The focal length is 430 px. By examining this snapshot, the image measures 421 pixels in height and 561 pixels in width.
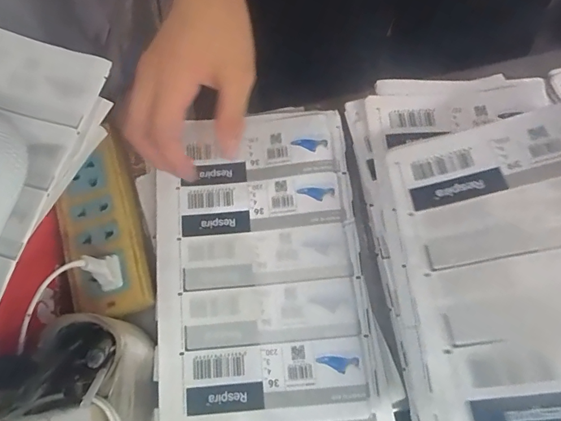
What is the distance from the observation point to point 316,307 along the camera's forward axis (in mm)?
317

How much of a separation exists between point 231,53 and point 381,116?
0.13 meters

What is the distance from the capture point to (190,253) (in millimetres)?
331

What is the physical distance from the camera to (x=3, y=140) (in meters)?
0.21

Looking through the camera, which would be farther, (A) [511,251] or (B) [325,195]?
(B) [325,195]

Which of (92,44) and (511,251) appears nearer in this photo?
(511,251)

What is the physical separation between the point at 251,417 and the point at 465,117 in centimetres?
28.3

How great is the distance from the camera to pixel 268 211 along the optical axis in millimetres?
344

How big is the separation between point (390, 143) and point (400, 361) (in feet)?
0.55

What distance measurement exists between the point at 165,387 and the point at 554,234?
0.26 meters

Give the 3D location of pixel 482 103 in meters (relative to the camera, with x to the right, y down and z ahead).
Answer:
(0.165, -0.087, 0.361)

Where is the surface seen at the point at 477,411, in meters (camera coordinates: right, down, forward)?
(0.091, 0.094, 0.198)

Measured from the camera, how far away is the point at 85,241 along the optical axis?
0.33 metres

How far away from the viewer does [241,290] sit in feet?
1.06

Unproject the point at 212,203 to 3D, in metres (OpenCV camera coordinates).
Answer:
(-0.055, -0.005, 0.347)

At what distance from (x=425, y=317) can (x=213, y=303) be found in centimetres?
15.6

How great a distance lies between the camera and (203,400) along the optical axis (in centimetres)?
29.4

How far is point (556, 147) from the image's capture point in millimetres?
259

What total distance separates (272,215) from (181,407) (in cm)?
15.5

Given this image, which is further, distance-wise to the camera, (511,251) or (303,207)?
(303,207)

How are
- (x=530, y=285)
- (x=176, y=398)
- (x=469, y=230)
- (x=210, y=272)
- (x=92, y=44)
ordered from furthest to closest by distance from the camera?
1. (x=92, y=44)
2. (x=210, y=272)
3. (x=176, y=398)
4. (x=469, y=230)
5. (x=530, y=285)

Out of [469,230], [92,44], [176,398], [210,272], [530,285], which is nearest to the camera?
[530,285]

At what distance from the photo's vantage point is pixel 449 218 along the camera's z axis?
25.8 centimetres
